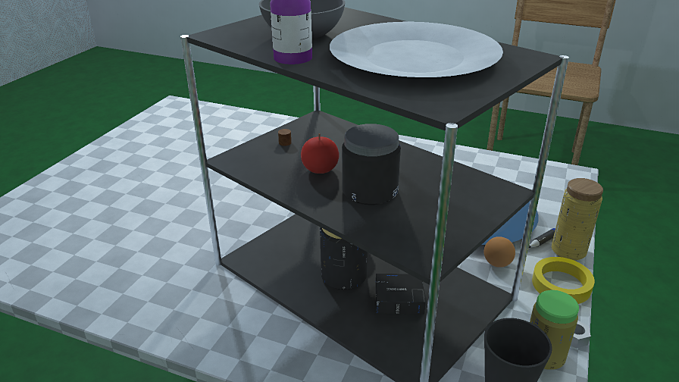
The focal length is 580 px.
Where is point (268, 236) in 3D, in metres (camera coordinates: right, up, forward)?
(-0.142, -0.092, 1.153)

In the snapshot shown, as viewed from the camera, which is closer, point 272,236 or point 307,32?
point 307,32

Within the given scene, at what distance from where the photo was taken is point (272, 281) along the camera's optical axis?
103.9 centimetres

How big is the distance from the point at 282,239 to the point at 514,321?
492mm

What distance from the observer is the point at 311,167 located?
0.916 meters

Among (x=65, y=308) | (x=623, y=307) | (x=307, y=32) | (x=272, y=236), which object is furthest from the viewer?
(x=623, y=307)

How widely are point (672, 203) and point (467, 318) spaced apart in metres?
2.045

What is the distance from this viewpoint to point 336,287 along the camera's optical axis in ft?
3.323

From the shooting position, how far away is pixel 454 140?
1.981 ft

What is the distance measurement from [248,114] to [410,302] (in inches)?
35.71

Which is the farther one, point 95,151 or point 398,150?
point 95,151

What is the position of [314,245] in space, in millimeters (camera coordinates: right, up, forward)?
(-48, -107, 1127)

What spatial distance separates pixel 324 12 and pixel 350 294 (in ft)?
1.573

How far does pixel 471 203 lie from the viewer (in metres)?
0.864

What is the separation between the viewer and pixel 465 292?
3.323 feet

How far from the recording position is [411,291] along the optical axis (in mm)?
975

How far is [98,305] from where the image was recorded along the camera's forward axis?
1003 mm
